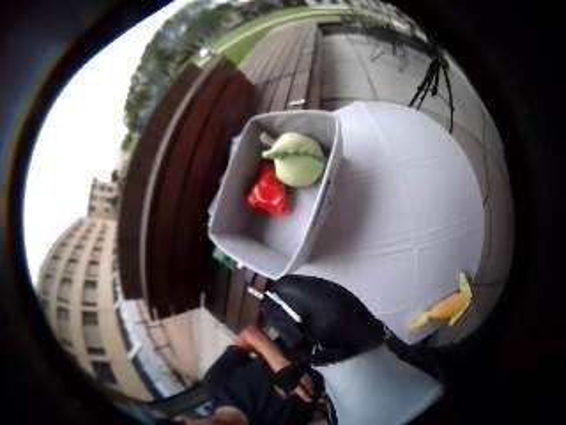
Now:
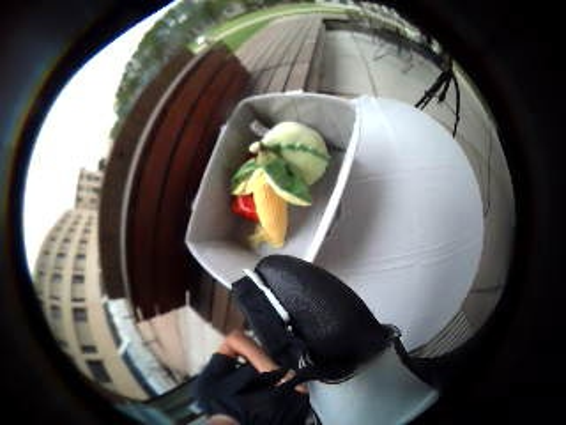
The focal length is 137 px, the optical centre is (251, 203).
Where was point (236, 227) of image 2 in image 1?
[251, 222]
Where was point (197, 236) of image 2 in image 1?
[218, 228]
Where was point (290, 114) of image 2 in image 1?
[291, 126]
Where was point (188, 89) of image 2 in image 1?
[200, 104]
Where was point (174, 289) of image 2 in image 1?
[189, 290]
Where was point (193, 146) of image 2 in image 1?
[208, 156]
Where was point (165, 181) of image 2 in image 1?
[183, 188]
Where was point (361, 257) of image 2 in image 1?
[358, 242]
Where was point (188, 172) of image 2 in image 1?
[204, 180]
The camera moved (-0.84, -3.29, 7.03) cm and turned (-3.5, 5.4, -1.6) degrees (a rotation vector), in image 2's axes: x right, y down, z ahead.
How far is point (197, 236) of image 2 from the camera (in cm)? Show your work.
Match in image 1: (218, 228)
Lens distortion: small
Without the rotation = (218, 228) rotated by (3.5, -5.4, 1.6) degrees = (204, 219)
Parallax in y = 219 − 236 = -17 px
Pixels from centre = 219 − 203 = 16 px
Depth = (focal length × move down − pixels from centre × move ahead) / parallax = (137 × (-3.29) − 16 × 7.03) / (-17) = (-450.73 − 112.48) / (-17) = -563.21 / (-17) = 33.1 cm
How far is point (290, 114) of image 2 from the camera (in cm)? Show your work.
Match in image 1: (291, 126)
Lens distortion: too large to triangulate
Depth by eye ≈ 24.2 cm
